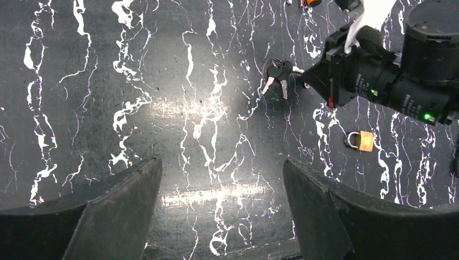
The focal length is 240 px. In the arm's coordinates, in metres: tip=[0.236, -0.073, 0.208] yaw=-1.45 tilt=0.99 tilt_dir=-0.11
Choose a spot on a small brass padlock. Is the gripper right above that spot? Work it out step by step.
Small brass padlock: at (364, 136)
Going straight down, the gripper lands at: (177, 153)
Error right in the image ≈ 0.337 m
Error up in the image ≈ 0.030 m
Image right, in the arm's axes = (cos(yaw), sin(yaw)) = (cos(-1.45), sin(-1.45)) = (0.121, -0.993)
Image up, in the arm's axes = (-sin(yaw), cos(yaw)) = (0.993, 0.121)
Move = error right * image right + error up * image up = 0.337 * (0.121, -0.993) + 0.030 * (0.993, 0.121) = (0.071, -0.331) m
New position = tip + move = (0.236, -0.073) + (0.071, -0.331) = (0.307, -0.404) m
Distance to move = sqrt(0.071^2 + (-0.331)^2) = 0.339 m
Lined up (within 0.02 m)? 0.339 >= 0.02, so no
